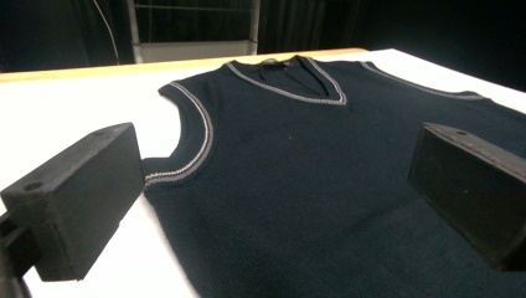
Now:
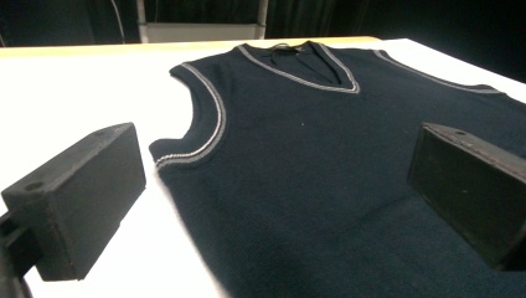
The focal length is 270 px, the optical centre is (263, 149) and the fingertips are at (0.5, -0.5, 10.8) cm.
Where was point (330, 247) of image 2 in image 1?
[316, 260]
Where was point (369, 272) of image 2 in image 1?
[355, 284]
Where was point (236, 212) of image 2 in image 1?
[221, 229]
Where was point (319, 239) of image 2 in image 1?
[305, 252]
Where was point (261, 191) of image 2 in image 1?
[247, 206]
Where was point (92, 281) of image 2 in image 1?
out of view
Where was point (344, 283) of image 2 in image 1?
[329, 297]
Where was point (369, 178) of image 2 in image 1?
[356, 188]
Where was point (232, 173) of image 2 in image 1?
[218, 189]
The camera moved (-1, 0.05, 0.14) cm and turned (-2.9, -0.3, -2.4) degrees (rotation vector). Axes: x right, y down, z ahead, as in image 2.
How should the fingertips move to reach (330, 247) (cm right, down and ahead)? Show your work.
Match in image 1: (316, 260)
Lens distortion: small
With the camera's turn undone = (316, 260) rotated by (2.9, 0.3, 2.4) degrees = (312, 247)
Shift in x = 312 − 330 = -18 px
Pixels from centre = 312 − 263 = 49 px
Depth = (focal length × move right − pixels from centre × move ahead) ÷ shift = (270 × (-1) − 49 × 0.14) ÷ (-18) = (-270 − 6.86) ÷ (-18) = -276.86 ÷ (-18) = 15.4 cm
Right of the camera = (x − centre x) × depth ÷ focal length = (330 − 263) × 15.4 ÷ 270 = 3.8 cm
Down from the camera = (y − centre y) × depth ÷ focal length = (247 − 149) × 15.4 ÷ 270 = 5.6 cm
Offset = (right, down, depth) − fingertips = (3.8, 5.6, 15.4) − (0.5, -0.5, 10.8) = (3.3, 6.1, 4.6) cm
Between the fingers? no
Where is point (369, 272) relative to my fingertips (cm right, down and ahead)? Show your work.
Match in image 1: (355, 284)
Lens distortion: small
With the camera's turn undone = (355, 284) rotated by (2.9, 0.3, 2.4) degrees = (349, 271)
Shift in x = 349 − 369 = -20 px
Pixels from centre = 349 − 263 = 86 px
Depth = (focal length × move right − pixels from centre × move ahead) ÷ shift = (270 × (-1) − 86 × 0.14) ÷ (-20) = (-270 − 12.04) ÷ (-20) = -282.04 ÷ (-20) = 14.1 cm
Right of the camera = (x − centre x) × depth ÷ focal length = (369 − 263) × 14.1 ÷ 270 = 5.5 cm
Down from the camera = (y − centre y) × depth ÷ focal length = (272 − 149) × 14.1 ÷ 270 = 6.4 cm
Offset = (right, down, depth) − fingertips = (5.5, 6.4, 14.1) − (0.5, -0.5, 10.8) = (5.0, 6.9, 3.3) cm
Between the fingers? no
